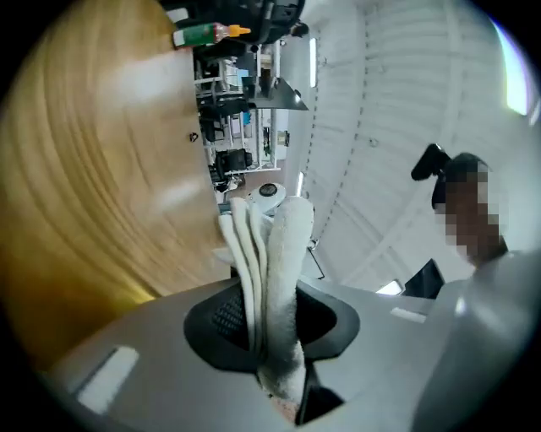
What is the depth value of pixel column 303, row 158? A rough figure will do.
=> 3.7 m
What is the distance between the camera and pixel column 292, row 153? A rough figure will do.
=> 4.1 m
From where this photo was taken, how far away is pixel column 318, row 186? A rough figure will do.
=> 3.4 m
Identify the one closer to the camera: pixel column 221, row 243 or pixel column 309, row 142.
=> Pixel column 221, row 243
